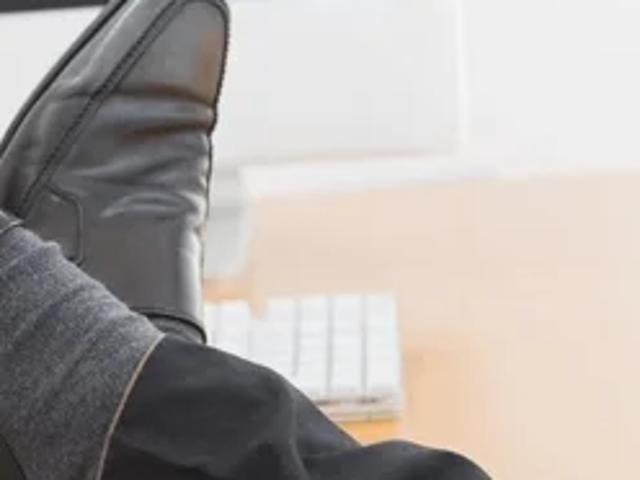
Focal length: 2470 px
Which is closer to the camera if you compare the monitor stand and the gray sock?
The gray sock.

